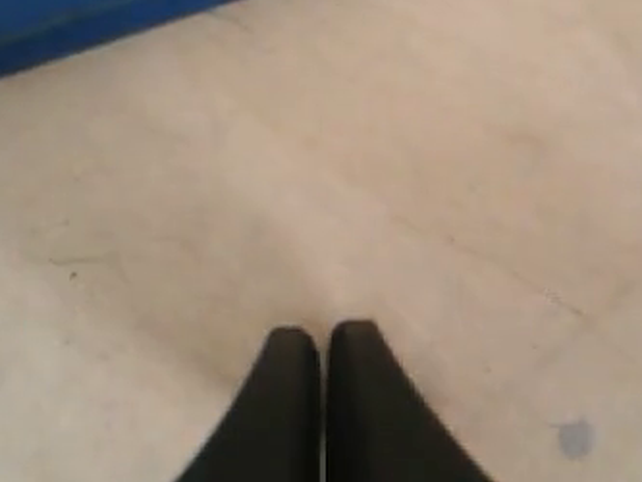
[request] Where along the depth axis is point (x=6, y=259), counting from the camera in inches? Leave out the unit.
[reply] 5.7
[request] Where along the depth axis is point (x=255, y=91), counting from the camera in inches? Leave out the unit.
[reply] 5.1
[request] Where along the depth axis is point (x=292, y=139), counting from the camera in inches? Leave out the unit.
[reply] 5.0
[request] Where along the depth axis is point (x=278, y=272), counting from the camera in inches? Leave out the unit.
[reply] 5.1
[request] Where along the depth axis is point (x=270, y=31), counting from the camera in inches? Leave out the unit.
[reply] 5.0
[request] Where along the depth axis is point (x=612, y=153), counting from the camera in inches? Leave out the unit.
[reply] 4.5
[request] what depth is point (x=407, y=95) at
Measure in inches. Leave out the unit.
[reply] 4.8
